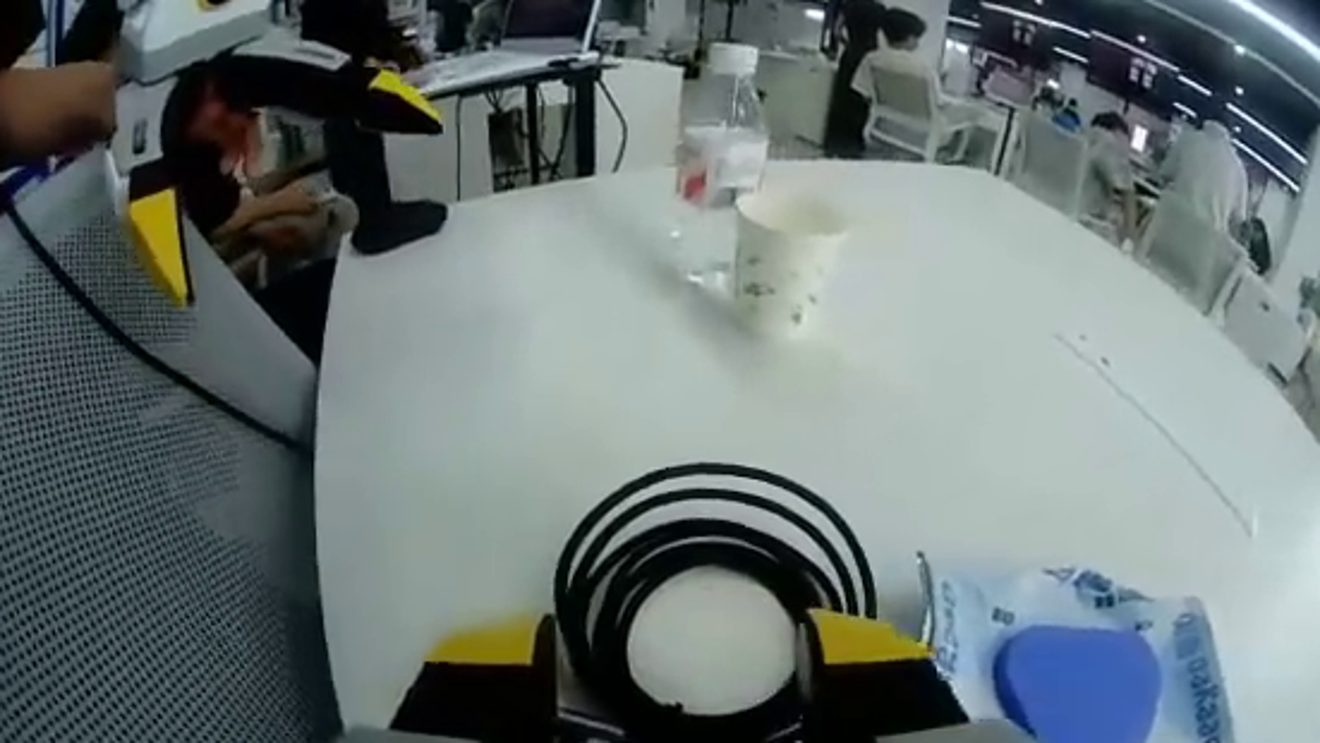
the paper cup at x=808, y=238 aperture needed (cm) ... 6.0
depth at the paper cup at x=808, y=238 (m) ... 0.271
